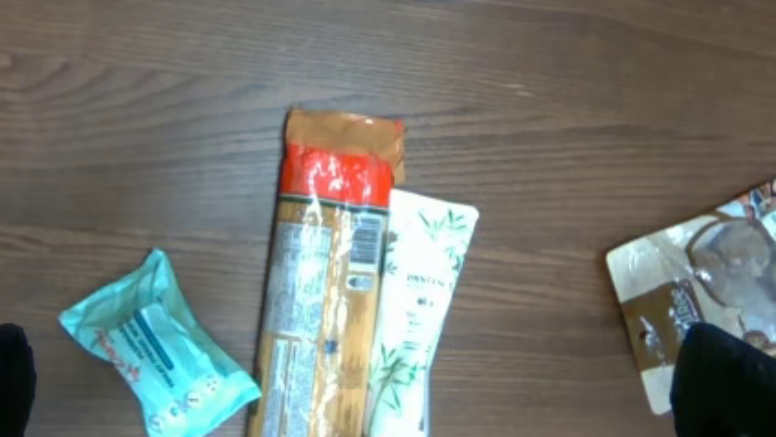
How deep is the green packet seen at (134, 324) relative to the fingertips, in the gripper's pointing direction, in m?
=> 0.239 m.
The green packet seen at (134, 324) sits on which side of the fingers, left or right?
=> Left.
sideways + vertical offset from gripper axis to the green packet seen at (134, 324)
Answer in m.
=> 0.139 m to the left and 0.212 m down.
